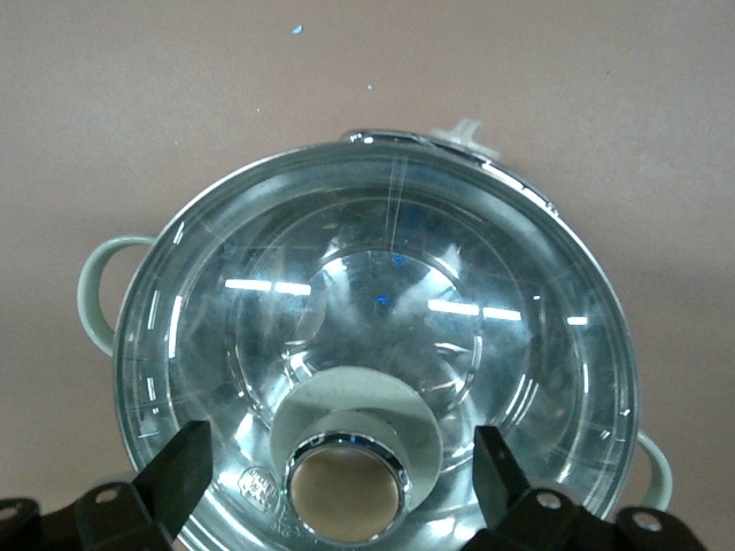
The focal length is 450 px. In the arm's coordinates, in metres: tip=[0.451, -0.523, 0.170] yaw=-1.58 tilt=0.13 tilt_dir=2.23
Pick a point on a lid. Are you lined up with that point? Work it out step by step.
Lid: at (394, 255)
Where the gripper would land: (343, 448)
Gap right in the image ≈ 0.014 m
Gap up in the image ≈ 0.058 m
Image right, in the arm's axes = (cos(yaw), sin(yaw)) = (cos(-1.58), sin(-1.58)) = (-0.009, -1.000)
Image up, in the arm's axes = (-sin(yaw), cos(yaw)) = (1.000, -0.009)
Move = gap right * image right + gap up * image up = 0.014 * (-0.009, -1.000) + 0.058 * (1.000, -0.009) = (0.058, -0.015) m
Target = tip + move = (0.451, -0.523) + (0.058, -0.015) = (0.509, -0.538) m
Length of the move = sqrt(0.058^2 + (-0.015)^2) = 0.060 m
Lined up (within 0.02 m)? 0.060 >= 0.02, so no
